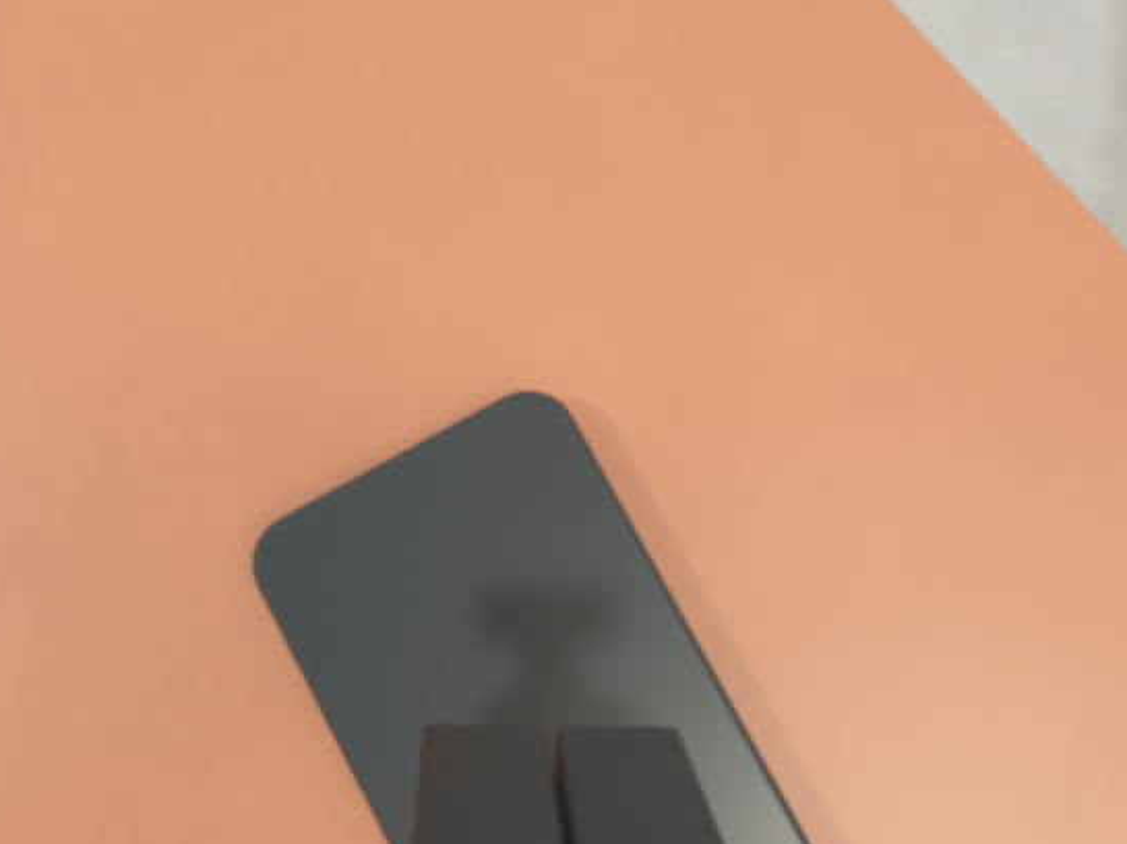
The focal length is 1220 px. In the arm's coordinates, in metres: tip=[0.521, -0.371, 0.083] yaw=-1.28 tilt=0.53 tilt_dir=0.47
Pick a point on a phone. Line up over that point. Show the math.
Phone: at (549, 634)
Going straight down, the gripper lands at: (544, 690)
Offset right in the image ≈ 0.001 m
Offset up in the image ≈ 0.011 m
Image right, in the arm's axes = (cos(yaw), sin(yaw)) = (cos(-1.28), sin(-1.28)) = (0.287, -0.958)
Image up, in the arm's axes = (-sin(yaw), cos(yaw)) = (0.958, 0.287)
Move = offset right × image right + offset up × image up = 0.001 × (0.287, -0.958) + 0.011 × (0.958, 0.287) = (0.011, 0.002) m
New position = tip + move = (0.521, -0.371) + (0.011, 0.002) = (0.532, -0.369) m
Distance to move = √(0.011² + 0.002²) = 0.011 m
Lined up before moving (within 0.02 m)? 0.011 < 0.02, so yes
